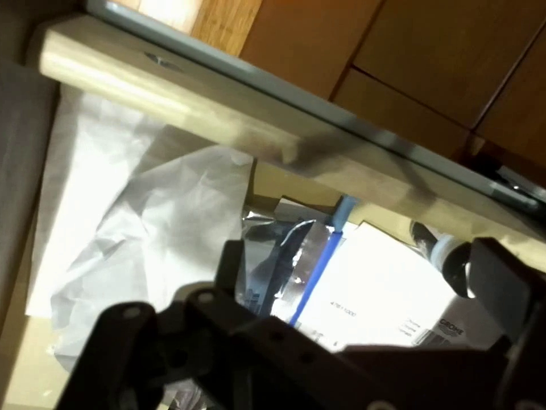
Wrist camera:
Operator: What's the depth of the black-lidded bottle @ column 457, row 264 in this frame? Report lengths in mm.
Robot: About 217 millimeters.
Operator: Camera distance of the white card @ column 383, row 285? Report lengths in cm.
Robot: About 26.6 centimeters.
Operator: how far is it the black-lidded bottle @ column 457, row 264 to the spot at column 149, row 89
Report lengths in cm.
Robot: About 17.5 centimeters.
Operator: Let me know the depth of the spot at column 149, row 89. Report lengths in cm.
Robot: About 12.3 centimeters.
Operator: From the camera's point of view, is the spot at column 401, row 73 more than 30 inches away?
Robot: No.
